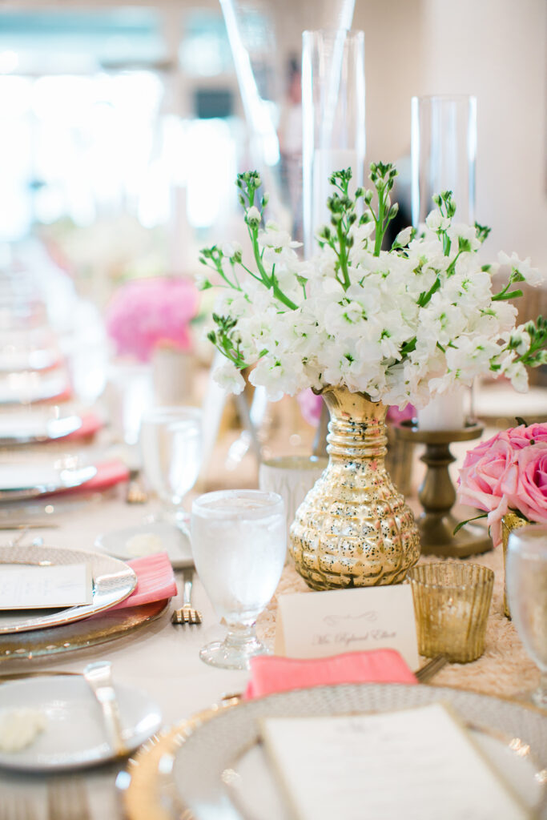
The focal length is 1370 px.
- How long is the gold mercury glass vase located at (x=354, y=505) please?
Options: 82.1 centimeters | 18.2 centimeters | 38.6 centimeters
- 18.2 centimeters
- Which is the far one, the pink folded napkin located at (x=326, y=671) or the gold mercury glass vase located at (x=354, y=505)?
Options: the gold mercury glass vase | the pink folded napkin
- the gold mercury glass vase
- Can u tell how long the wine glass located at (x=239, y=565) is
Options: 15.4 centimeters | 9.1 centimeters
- 15.4 centimeters
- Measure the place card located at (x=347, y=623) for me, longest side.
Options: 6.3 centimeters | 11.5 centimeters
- 11.5 centimeters
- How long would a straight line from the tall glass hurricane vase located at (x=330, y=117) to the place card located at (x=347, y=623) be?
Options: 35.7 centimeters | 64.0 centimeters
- 64.0 centimeters
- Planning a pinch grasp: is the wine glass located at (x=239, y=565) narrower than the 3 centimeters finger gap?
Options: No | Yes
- No
